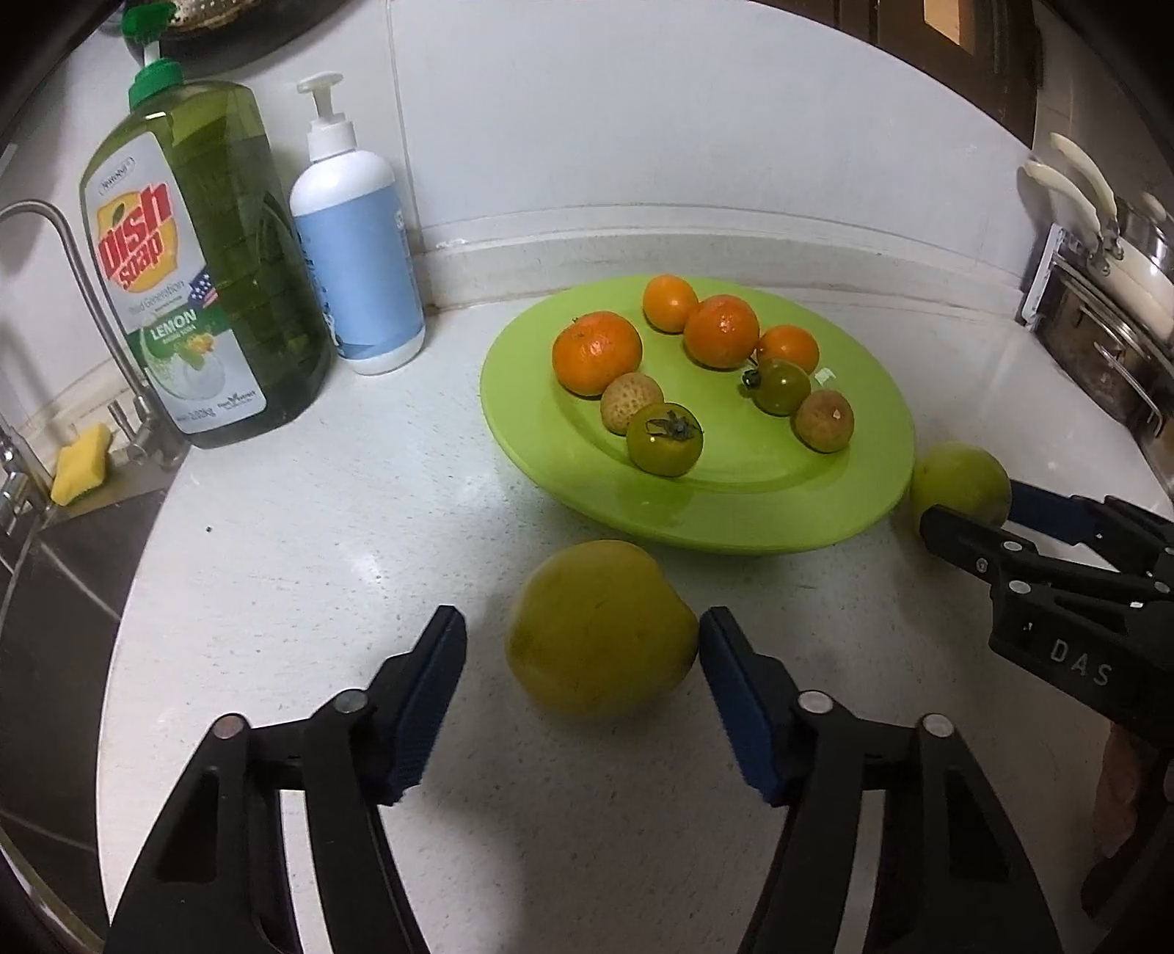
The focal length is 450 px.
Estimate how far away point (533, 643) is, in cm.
10.2
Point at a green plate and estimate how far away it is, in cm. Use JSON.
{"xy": [756, 492], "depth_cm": 17.0}
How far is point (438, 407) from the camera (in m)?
0.224
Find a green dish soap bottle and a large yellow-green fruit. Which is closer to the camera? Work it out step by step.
Green dish soap bottle: pixel (226, 279), depth ~ 14.9 cm
Large yellow-green fruit: pixel (601, 637), depth ~ 9.9 cm
Compare the depths: 9.9 < 14.9
Closer: large yellow-green fruit
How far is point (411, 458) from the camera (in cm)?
20.1
